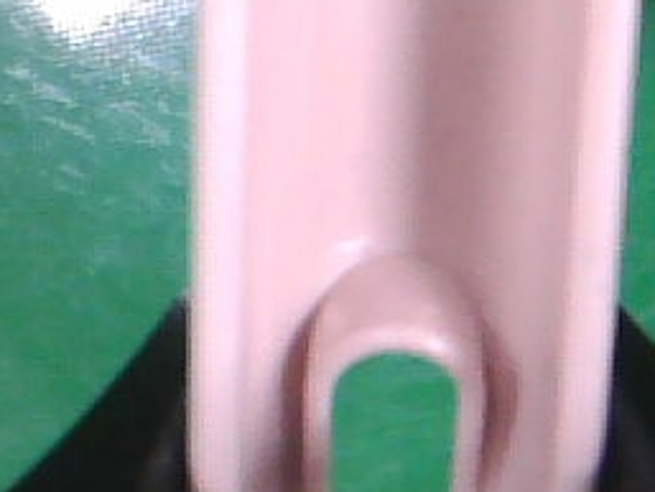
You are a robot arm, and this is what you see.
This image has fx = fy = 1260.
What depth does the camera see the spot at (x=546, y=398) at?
9.6cm
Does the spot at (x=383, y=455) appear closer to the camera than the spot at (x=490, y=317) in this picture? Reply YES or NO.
NO
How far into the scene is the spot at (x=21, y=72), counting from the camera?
18.4cm
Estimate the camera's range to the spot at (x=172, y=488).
8.6cm
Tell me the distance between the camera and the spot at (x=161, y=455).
8.9cm
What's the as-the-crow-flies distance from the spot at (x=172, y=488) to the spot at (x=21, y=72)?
11.2cm
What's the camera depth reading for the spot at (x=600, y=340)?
9.6cm
